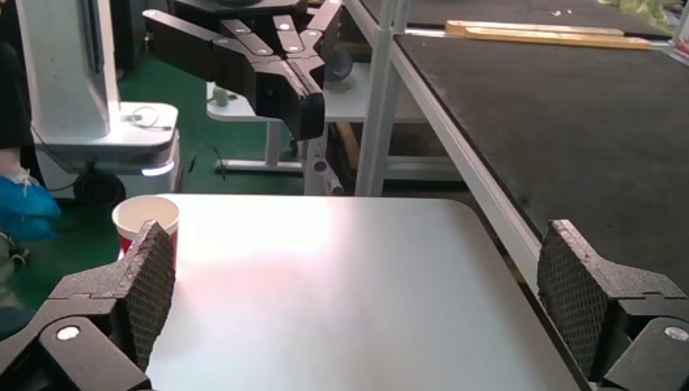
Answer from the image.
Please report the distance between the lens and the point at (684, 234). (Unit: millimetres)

Roughly 567 millimetres

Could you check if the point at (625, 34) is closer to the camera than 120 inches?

Yes

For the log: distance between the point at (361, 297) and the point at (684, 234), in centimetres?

Roughly 38.0 centimetres

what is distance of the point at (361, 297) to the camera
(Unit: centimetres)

Roughly 76.6 centimetres

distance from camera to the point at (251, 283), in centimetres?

Roughly 77.7 centimetres

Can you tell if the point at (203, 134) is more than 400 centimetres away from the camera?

No

